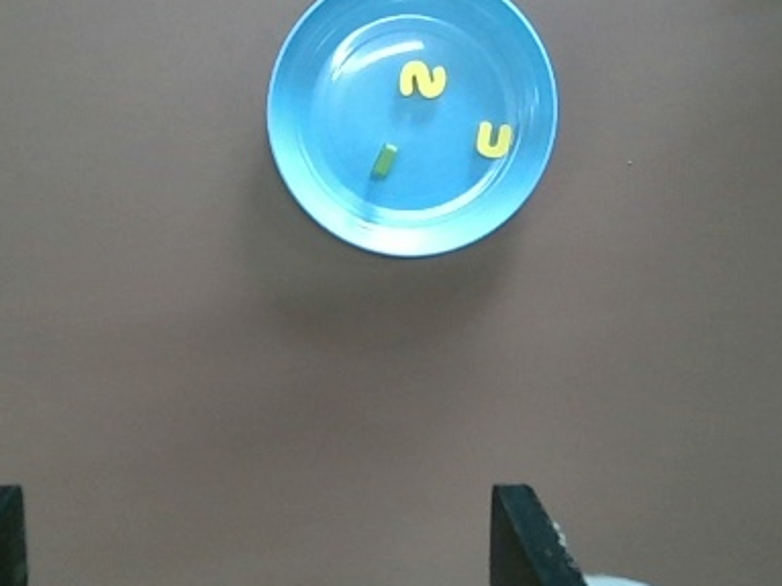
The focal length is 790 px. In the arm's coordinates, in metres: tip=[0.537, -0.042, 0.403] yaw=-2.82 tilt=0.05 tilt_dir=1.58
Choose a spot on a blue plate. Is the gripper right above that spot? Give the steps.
Blue plate: pixel (411, 92)
Spot straight below the gripper: (305, 212)
Offset right in the picture ≈ 0.075 m
Offset up in the picture ≈ 0.083 m
Picture right, in the arm's axes = (cos(yaw), sin(yaw)) = (cos(-2.82), sin(-2.82)) = (-0.949, -0.316)
Picture up, in the arm's axes = (-sin(yaw), cos(yaw)) = (0.316, -0.949)
Move = offset right * picture right + offset up * picture up = 0.075 * (-0.949, -0.316) + 0.083 * (0.316, -0.949) = (-0.045, -0.102) m
New position = tip + move = (0.537, -0.042) + (-0.045, -0.102) = (0.492, -0.144) m
Distance to move = sqrt((-0.045)^2 + (-0.102)^2) = 0.111 m
Lined up (within 0.02 m)? 0.111 >= 0.02, so no
